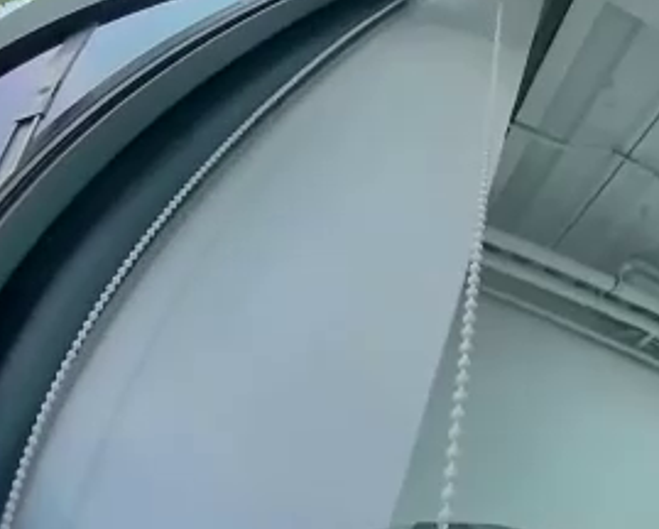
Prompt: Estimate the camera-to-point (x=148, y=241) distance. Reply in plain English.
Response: The camera sees point (x=148, y=241) at a depth of 0.27 meters.

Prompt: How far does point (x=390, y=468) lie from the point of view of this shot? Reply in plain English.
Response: The estimated depth of point (x=390, y=468) from the camera is 0.18 meters.

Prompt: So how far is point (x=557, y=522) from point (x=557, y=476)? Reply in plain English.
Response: Straight-line distance, point (x=557, y=522) to point (x=557, y=476): 0.24 meters.

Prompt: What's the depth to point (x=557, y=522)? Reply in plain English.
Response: Point (x=557, y=522) has a depth from the camera of 1.24 meters.

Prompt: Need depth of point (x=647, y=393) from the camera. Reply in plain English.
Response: The estimated depth of point (x=647, y=393) from the camera is 1.56 meters.

